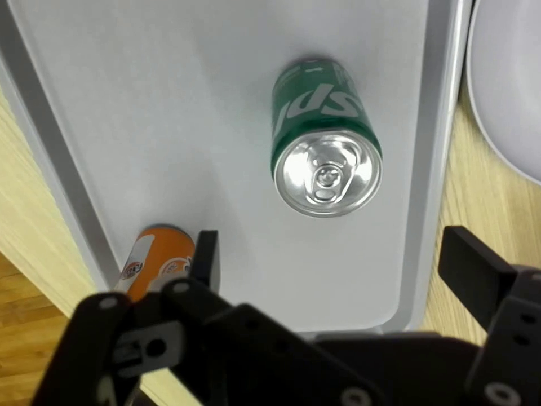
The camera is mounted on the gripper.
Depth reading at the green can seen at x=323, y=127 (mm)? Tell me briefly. Estimated at 193 mm.
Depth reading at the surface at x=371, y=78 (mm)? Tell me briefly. Estimated at 283 mm.
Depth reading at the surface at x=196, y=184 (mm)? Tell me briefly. Estimated at 334 mm.
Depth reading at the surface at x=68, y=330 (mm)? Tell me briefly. Estimated at 93 mm.
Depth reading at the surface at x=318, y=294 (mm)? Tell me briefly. Estimated at 405 mm.
